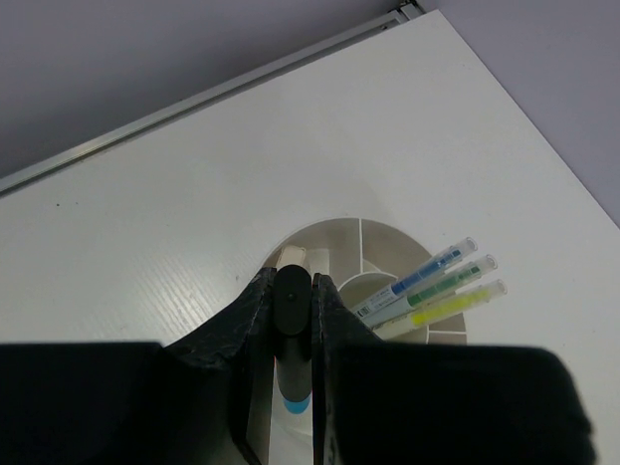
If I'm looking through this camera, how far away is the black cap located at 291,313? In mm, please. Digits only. 115
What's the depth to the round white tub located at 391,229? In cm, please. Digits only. 26.7
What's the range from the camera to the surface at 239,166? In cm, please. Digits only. 35.7
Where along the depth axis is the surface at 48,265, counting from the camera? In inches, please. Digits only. 11.4
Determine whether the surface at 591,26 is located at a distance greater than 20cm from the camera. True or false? True
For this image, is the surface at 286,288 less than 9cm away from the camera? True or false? False
